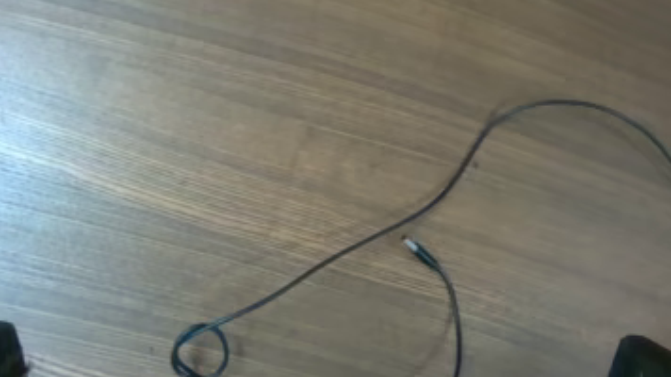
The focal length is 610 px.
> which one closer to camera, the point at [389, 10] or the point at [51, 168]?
From the camera's viewpoint, the closer of the point at [389, 10] and the point at [51, 168] is the point at [51, 168].
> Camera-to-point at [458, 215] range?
Judging by eye, the point at [458, 215] is 50.3 cm from the camera.
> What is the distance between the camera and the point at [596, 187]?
The distance from the camera to the point at [596, 187] comes out to 53.0 cm.
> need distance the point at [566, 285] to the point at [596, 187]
The 3D distance between the point at [566, 285] and the point at [596, 187] comes to 9.0 cm.
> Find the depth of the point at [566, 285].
Along the camera's viewing axis, the point at [566, 285] is 51.2 cm out.
